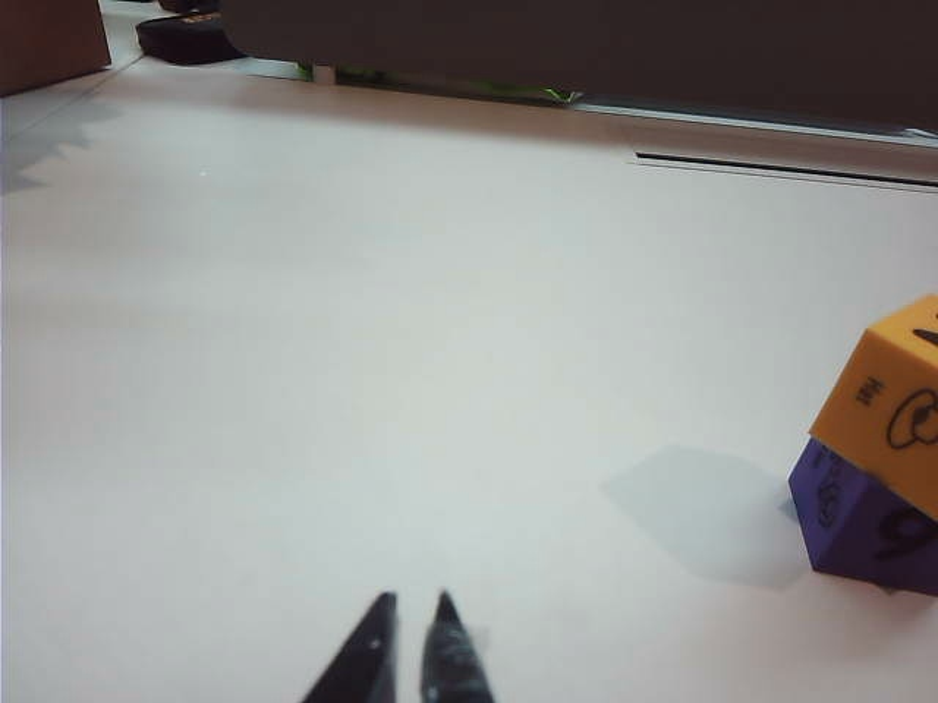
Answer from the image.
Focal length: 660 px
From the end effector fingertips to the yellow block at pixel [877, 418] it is 8.0 in.
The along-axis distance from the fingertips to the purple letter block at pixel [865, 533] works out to 4.8 in.
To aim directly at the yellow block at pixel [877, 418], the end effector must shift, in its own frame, down.
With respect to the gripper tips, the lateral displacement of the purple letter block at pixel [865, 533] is 6.0 in to the right.
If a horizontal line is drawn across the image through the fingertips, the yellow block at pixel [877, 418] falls above it.
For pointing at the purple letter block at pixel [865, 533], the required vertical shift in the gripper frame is down.
